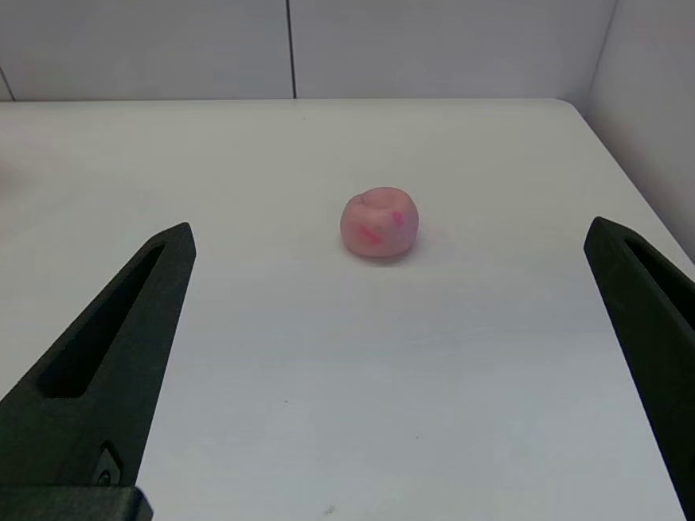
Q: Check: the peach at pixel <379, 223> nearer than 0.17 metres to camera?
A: no
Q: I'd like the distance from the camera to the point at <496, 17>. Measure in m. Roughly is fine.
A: approx. 0.60 metres
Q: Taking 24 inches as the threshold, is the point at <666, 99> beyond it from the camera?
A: no
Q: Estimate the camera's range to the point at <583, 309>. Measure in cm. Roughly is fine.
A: approx. 37 centimetres
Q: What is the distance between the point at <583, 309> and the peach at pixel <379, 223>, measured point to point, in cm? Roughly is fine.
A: approx. 16 centimetres
